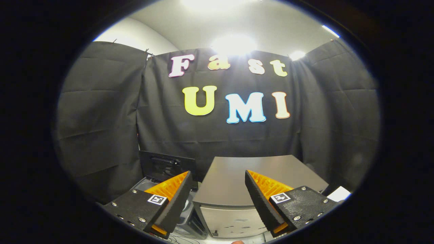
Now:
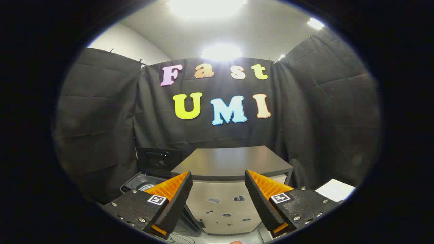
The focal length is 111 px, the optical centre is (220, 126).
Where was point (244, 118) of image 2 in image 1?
[263, 118]
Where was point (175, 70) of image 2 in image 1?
[186, 60]
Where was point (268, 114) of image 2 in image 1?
[287, 114]
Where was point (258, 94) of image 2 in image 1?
[277, 92]
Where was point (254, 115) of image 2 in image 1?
[272, 115]
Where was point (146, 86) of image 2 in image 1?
[153, 77]
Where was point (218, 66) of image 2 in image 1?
[234, 58]
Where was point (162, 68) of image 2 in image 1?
[171, 58]
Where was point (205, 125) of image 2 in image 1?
[218, 124]
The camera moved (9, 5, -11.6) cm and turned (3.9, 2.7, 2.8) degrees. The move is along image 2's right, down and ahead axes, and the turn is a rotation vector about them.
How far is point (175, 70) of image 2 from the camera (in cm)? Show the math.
Match in image 1: (186, 60)
Lens distortion: too large to triangulate
Depth ≈ 109.9 cm
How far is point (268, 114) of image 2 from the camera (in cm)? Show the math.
Match in image 1: (287, 114)
Lens distortion: too large to triangulate
Depth ≈ 105.0 cm
